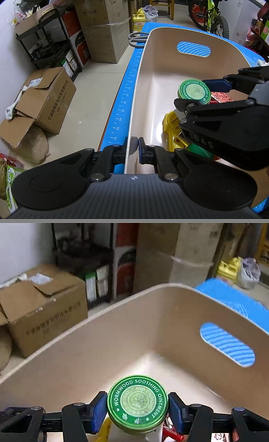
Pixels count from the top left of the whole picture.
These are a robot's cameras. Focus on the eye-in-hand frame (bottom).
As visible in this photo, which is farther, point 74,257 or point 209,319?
point 74,257

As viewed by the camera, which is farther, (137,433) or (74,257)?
(74,257)

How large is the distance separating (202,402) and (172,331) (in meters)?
0.11

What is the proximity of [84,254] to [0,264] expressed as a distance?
469 mm

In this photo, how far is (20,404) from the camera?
141 millimetres

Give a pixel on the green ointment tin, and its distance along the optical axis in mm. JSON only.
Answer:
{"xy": [137, 402], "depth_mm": 119}

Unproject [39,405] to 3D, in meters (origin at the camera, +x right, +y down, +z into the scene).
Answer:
(-0.091, 0.066, 0.162)

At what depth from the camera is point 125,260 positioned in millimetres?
1017

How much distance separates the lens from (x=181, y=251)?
816mm

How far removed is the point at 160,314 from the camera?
0.821 ft

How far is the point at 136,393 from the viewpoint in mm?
124

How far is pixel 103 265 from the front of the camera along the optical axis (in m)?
0.97

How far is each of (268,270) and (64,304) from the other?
229.3cm

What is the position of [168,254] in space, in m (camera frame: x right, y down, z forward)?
(0.149, -0.350, 0.829)

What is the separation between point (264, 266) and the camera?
1.97 m

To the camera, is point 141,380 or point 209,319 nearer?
point 141,380

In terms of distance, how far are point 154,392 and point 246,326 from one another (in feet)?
0.48

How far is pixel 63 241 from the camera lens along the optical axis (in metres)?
0.91
